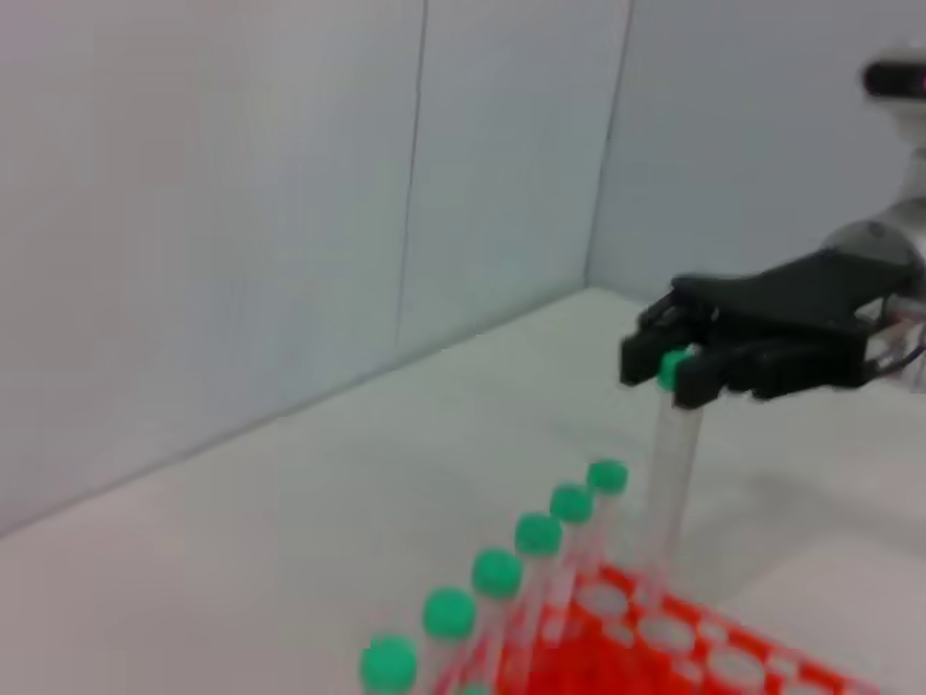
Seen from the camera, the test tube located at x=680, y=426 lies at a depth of 46cm.
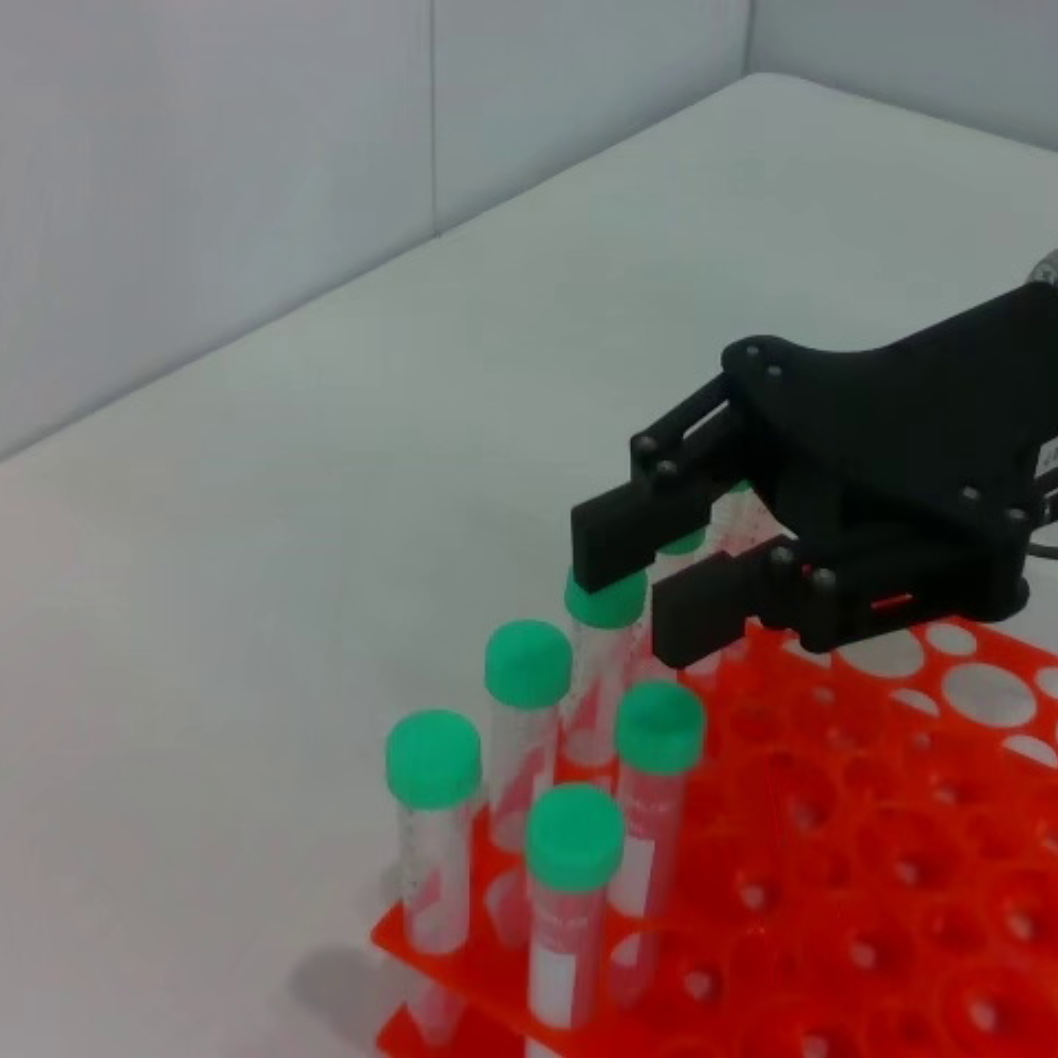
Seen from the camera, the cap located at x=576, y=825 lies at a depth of 28cm.
